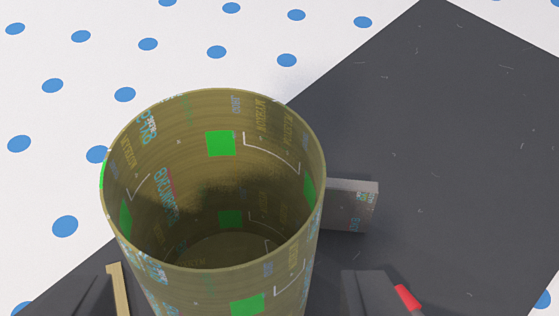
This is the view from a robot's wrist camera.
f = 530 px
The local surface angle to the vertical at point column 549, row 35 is 90°.
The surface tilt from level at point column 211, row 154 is 90°.
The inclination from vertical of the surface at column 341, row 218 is 0°.
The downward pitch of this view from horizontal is 53°.
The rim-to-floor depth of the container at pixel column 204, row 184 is 12 cm.
